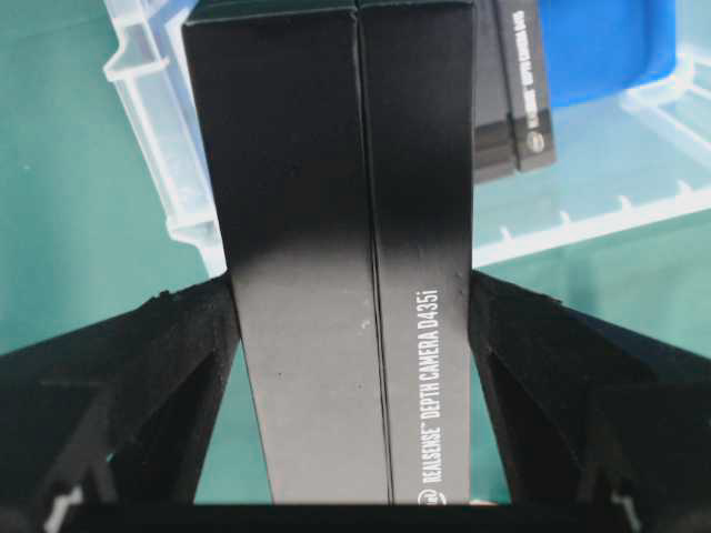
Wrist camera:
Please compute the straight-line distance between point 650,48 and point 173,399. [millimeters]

425 millimeters

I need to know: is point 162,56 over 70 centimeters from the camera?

nope

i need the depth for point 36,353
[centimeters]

10.5 centimeters

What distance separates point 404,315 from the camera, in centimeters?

15.6 centimeters

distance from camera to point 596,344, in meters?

0.109 meters

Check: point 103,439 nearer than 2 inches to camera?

nope

